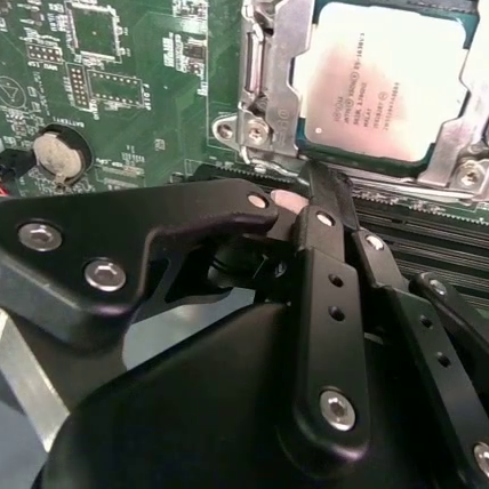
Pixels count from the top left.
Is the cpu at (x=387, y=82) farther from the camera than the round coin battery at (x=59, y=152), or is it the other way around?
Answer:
My answer is the round coin battery.
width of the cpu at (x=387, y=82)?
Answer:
Around 1.8 inches, I'd say.
